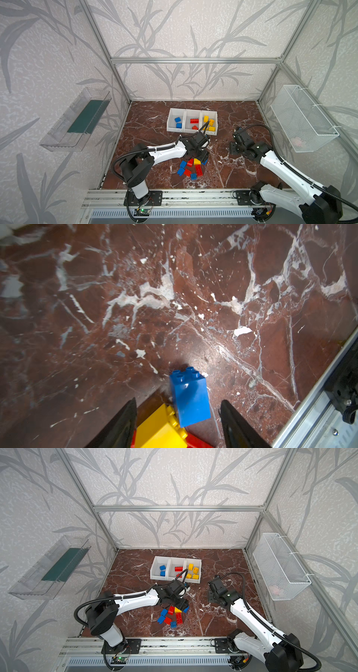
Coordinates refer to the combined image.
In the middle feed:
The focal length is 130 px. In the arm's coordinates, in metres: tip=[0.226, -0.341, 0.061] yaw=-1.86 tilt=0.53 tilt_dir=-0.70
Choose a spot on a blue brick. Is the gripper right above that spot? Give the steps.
Blue brick: pixel (189, 397)
Spot straight below the gripper: (169, 390)
Offset right in the image ≈ 0.017 m
Offset up in the image ≈ -0.003 m
Image right, in the arm's axes = (cos(yaw), sin(yaw)) = (cos(-1.86), sin(-1.86)) = (-0.285, -0.958)
Image up, in the arm's axes = (-sin(yaw), cos(yaw)) = (0.958, -0.285)
Move = offset right × image right + offset up × image up = 0.017 × (-0.285, -0.958) + (-0.003) × (0.958, -0.285) = (-0.008, -0.015) m
New position = tip + move = (0.226, -0.341) + (-0.008, -0.015) = (0.218, -0.356) m
Length of the move = √((-0.008)² + (-0.015)²) = 0.017 m
Lined up (within 0.02 m)? 0.017 < 0.02, so yes
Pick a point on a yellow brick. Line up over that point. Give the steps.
Yellow brick: pixel (160, 429)
Spot straight below the gripper: (169, 390)
Offset right in the image ≈ -0.010 m
Offset up in the image ≈ -0.028 m
Image right, in the arm's axes = (cos(yaw), sin(yaw)) = (cos(-1.86), sin(-1.86)) = (-0.285, -0.958)
Image up, in the arm's axes = (-sin(yaw), cos(yaw)) = (0.958, -0.285)
Move = offset right × image right + offset up × image up = -0.010 × (-0.285, -0.958) + (-0.028) × (0.958, -0.285) = (-0.024, 0.018) m
New position = tip + move = (0.226, -0.341) + (-0.024, 0.018) = (0.202, -0.323) m
Length of the move = √((-0.024)² + 0.018²) = 0.030 m
Lined up to begin with (within 0.02 m)? 0.030 ≥ 0.02, so no
